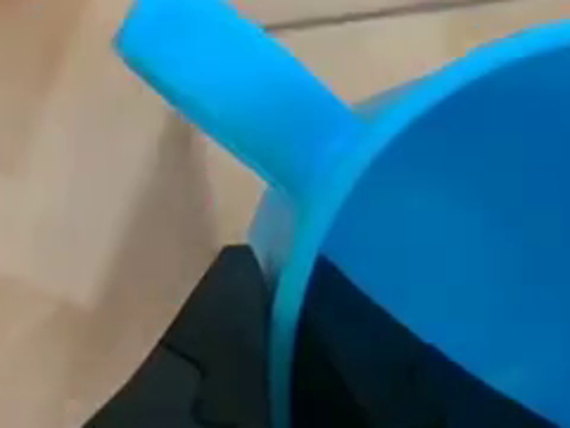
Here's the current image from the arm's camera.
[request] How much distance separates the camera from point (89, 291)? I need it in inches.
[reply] 11 in.
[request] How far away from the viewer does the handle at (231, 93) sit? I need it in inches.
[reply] 4 in.
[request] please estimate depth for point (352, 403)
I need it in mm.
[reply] 71 mm.
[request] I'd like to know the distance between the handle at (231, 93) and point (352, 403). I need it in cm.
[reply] 5 cm.
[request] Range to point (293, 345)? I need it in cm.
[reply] 9 cm.
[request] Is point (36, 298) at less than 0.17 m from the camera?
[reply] No.
